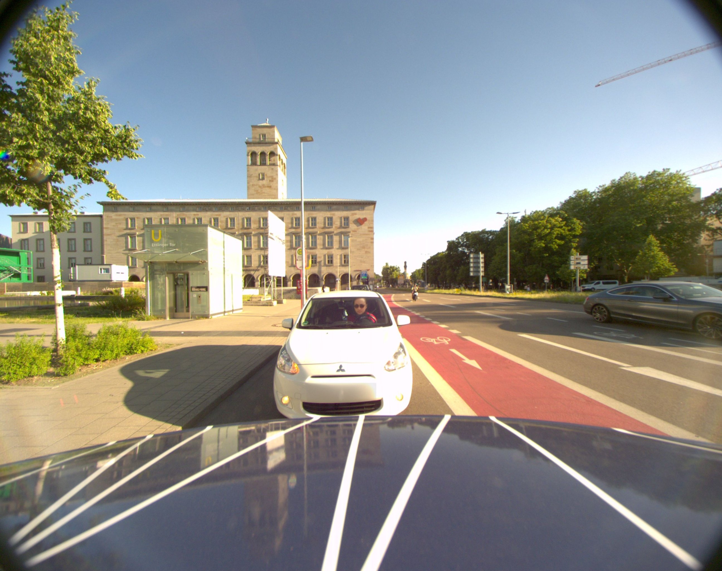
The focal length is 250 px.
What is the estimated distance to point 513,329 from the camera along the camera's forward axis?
870 cm

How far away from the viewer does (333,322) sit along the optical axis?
463 centimetres

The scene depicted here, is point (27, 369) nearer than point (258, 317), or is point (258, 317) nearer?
point (27, 369)

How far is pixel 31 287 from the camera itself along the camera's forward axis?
140 ft

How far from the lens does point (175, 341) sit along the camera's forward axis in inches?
291

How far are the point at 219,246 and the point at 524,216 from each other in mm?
91202

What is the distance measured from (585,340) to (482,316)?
5.46m

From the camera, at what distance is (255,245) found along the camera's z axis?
5560 centimetres

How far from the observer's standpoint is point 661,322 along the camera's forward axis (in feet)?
22.8

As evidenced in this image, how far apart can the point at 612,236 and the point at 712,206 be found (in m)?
17.5

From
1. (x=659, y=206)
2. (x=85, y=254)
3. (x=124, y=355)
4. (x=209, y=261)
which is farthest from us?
(x=85, y=254)

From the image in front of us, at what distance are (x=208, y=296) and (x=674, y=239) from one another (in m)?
79.5

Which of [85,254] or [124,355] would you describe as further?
[85,254]

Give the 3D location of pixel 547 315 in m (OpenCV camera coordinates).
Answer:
(8.67, 1.27, 11.88)

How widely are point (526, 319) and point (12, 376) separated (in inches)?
561

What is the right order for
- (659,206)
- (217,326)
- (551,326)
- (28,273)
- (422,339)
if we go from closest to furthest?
(422,339) < (551,326) < (217,326) < (28,273) < (659,206)

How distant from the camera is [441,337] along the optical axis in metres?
7.98

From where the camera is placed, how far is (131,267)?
2171 inches

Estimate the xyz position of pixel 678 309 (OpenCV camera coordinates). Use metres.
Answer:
(8.25, 0.56, 6.62)

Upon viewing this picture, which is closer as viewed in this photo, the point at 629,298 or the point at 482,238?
the point at 629,298

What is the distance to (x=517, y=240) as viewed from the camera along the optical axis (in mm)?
53073

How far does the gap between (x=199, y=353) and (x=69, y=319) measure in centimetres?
1048

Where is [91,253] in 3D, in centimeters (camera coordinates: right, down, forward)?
(-6235, -795, 5837)
